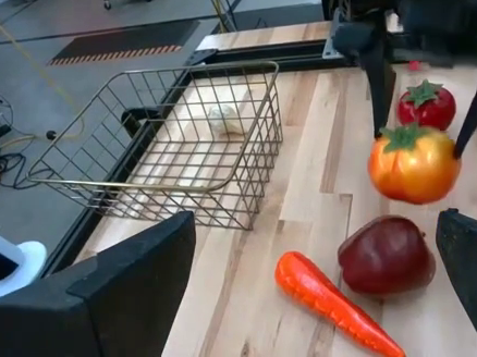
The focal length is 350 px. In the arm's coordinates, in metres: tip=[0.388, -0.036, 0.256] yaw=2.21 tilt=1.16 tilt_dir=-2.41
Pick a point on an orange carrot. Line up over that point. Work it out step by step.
Orange carrot: at (303, 281)
Spot straight below the gripper: below the image
Offset right in the image ≈ -0.040 m
Offset up in the image ≈ 0.100 m
Image right, in the arm's axes = (cos(yaw), sin(yaw)) = (cos(2.21), sin(2.21)) = (-0.597, 0.803)
Image up, in the arm's axes = (-sin(yaw), cos(yaw)) = (-0.803, -0.597)
Move = offset right × image right + offset up × image up = -0.040 × (-0.597, 0.803) + 0.100 × (-0.803, -0.597) = (-0.056, -0.092) m
Target = tip + move = (0.388, -0.036) + (-0.056, -0.092) = (0.332, -0.128) m
Length of the move = √((-0.056)² + (-0.092)²) = 0.108 m
Lined up to begin with (within 0.02 m)? 0.108 ≥ 0.02, so no
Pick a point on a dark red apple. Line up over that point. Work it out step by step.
Dark red apple: at (386, 257)
Spot straight below the gripper: below the image
Offset right in the image ≈ 0.038 m
Offset up in the image ≈ 0.098 m
Image right, in the arm's axes = (cos(yaw), sin(yaw)) = (cos(2.21), sin(2.21)) = (-0.597, 0.803)
Image up, in the arm's axes = (-sin(yaw), cos(yaw)) = (-0.803, -0.597)
Move = offset right × image right + offset up × image up = 0.038 × (-0.597, 0.803) + 0.098 × (-0.803, -0.597) = (-0.101, -0.028) m
Target = tip + move = (0.388, -0.036) + (-0.101, -0.028) = (0.287, -0.064) m
Length of the move = √((-0.101)² + (-0.028)²) = 0.105 m
Lined up to begin with (within 0.02 m)? 0.105 ≥ 0.02, so no
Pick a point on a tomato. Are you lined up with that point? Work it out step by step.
Tomato: at (412, 162)
Spot straight below the gripper: below the image
Offset right in the image ≈ 0.071 m
Offset up in the image ≈ 0.149 m
Image right, in the arm's axes = (cos(yaw), sin(yaw)) = (cos(2.21), sin(2.21)) = (-0.597, 0.803)
Image up, in the arm's axes = (-sin(yaw), cos(yaw)) = (-0.803, -0.597)
Move = offset right × image right + offset up × image up = 0.071 × (-0.597, 0.803) + 0.149 × (-0.803, -0.597) = (-0.162, -0.032) m
Target = tip + move = (0.388, -0.036) + (-0.162, -0.032) = (0.226, -0.068) m
Length of the move = √((-0.162)² + (-0.032)²) = 0.165 m
Lined up (within 0.02 m)? 0.165 ≥ 0.02, so no
